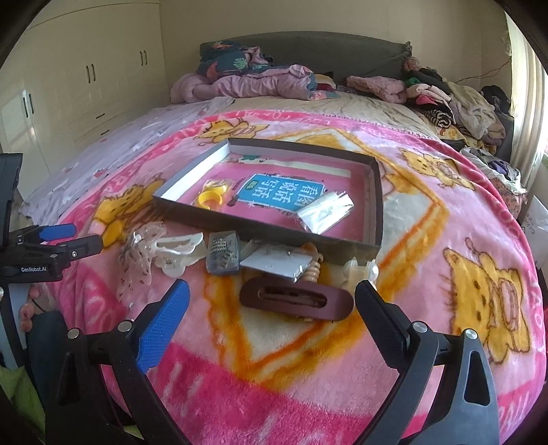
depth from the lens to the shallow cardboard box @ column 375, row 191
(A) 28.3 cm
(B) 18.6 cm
A

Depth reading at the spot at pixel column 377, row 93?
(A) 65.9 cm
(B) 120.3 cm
B

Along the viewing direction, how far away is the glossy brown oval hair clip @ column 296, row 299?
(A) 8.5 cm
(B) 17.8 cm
B

